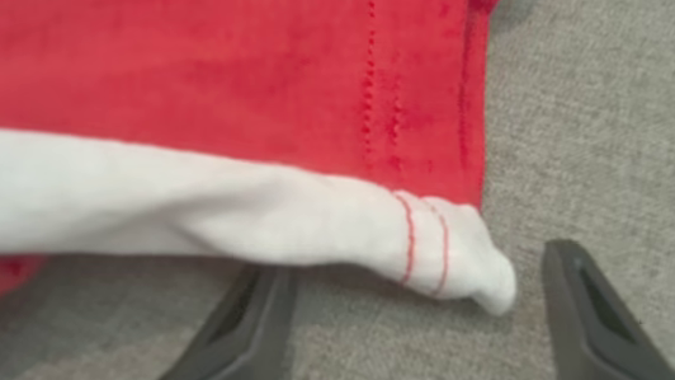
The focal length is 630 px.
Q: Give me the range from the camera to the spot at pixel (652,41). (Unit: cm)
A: 12.5 cm
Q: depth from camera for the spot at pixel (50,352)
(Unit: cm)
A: 9.7 cm
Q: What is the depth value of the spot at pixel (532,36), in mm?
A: 129 mm
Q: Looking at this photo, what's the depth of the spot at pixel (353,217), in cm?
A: 8.7 cm
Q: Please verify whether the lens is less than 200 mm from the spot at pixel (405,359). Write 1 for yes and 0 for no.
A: 1
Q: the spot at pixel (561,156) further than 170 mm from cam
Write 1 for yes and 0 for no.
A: 0
